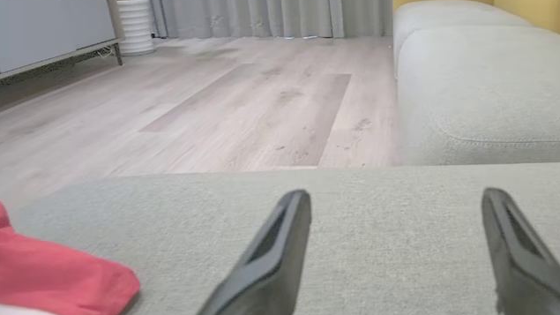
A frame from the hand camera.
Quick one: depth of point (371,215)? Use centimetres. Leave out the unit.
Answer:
33.8
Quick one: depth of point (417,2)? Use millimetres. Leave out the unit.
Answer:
2530
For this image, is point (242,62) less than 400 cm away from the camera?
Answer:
Yep.
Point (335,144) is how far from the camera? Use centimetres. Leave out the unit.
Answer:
150.4
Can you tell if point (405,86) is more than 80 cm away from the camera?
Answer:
Yep.
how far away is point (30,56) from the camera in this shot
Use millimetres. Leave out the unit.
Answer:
2350
